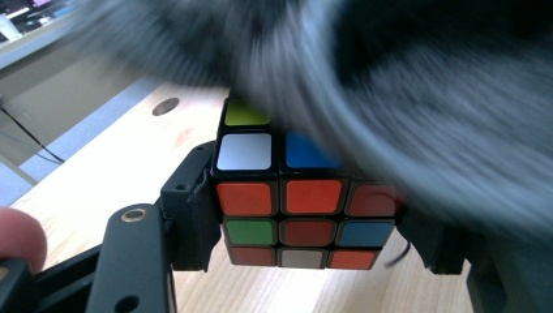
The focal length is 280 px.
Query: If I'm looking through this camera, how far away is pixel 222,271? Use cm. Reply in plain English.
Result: The camera depth at pixel 222,271 is 22.2 cm.
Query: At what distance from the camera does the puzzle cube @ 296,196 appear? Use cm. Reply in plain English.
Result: The distance between the lens and the puzzle cube @ 296,196 is 8.5 cm.
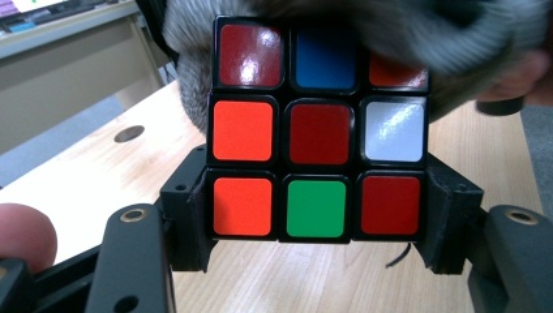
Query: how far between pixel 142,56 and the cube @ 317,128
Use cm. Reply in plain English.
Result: The estimated distance from the cube @ 317,128 to pixel 142,56 is 193.6 cm.
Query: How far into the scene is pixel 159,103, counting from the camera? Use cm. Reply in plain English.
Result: Pixel 159,103 appears at a camera distance of 53.8 cm.
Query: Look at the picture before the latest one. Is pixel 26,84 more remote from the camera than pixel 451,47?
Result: Yes
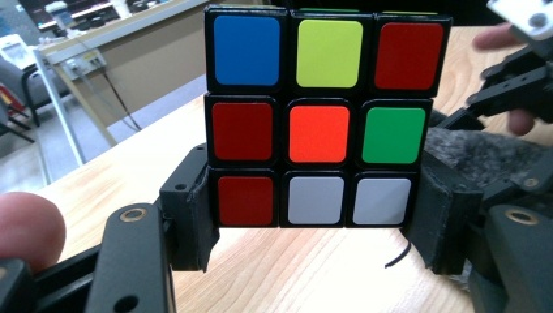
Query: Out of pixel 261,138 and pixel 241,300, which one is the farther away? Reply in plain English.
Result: Of pixel 261,138 and pixel 241,300, the one farther from the camera is pixel 241,300.
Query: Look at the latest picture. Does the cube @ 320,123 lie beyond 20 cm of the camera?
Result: No
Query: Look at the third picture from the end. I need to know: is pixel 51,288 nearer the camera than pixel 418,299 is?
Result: Yes
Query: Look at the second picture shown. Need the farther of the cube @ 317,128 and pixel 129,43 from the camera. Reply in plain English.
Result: Of the cube @ 317,128 and pixel 129,43, the camera is farther from pixel 129,43.
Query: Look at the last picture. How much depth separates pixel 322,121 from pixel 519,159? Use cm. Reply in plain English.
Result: Behind pixel 322,121, at a greater camera distance, sits pixel 519,159, by 10.7 cm.
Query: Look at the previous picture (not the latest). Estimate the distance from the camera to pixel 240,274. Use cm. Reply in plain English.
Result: From the lens, pixel 240,274 is about 22.7 cm away.
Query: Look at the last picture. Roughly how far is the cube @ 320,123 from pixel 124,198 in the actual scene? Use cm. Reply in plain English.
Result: The direct distance between the cube @ 320,123 and pixel 124,198 works out to 31.0 cm.
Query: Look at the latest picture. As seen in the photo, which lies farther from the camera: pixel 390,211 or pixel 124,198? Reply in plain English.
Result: Measured from the camera, the farther of pixel 390,211 and pixel 124,198 is pixel 124,198.
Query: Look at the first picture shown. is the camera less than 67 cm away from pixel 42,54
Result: No
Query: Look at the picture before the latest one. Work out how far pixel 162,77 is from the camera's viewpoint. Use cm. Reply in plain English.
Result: Seen from the camera, pixel 162,77 lies at a depth of 188.8 cm.
